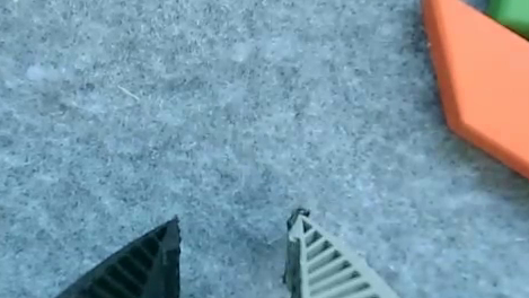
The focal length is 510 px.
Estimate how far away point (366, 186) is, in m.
0.128
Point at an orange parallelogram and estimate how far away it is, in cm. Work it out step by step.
Pixel: (500, 81)
Edges: (466, 139), (527, 42)
Span in pixels = sqrt((527 - 466)^2 + (139 - 42)^2) = 115 px
Real span: about 2.6 cm
Depth = focal length * real span / span in pixels = 510 * 2.6 / 115 = 11.5 cm
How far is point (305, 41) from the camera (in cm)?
13.1
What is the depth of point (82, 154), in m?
0.134
